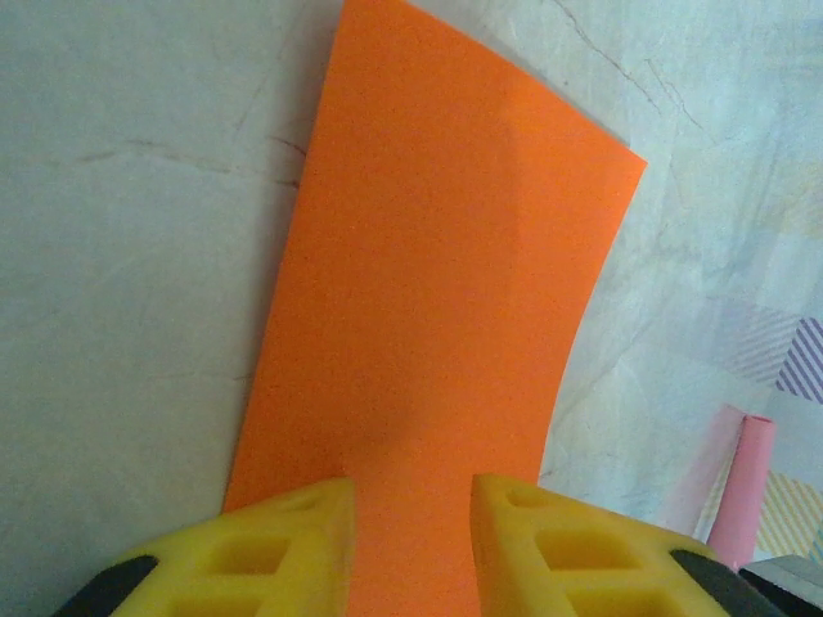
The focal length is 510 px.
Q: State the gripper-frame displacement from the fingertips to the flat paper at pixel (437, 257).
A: Right by 0.2 inches / up by 1.6 inches / forward by 0.7 inches.
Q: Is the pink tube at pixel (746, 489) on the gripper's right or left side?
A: Right.
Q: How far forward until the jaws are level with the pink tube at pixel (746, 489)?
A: 9.4 inches.
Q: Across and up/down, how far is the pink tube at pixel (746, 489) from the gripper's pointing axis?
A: Right by 11.2 inches / down by 9.6 inches.
